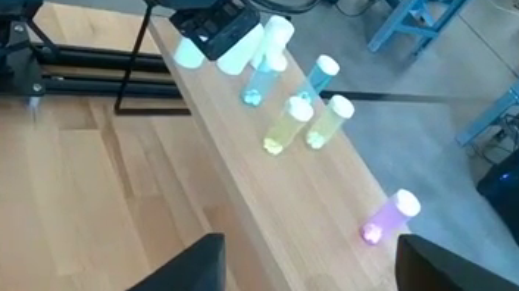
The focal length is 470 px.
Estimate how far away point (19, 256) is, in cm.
44.6
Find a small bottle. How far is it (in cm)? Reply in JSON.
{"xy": [299, 110], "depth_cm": 45.0}
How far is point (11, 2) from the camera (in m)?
0.465
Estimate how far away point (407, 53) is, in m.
3.921
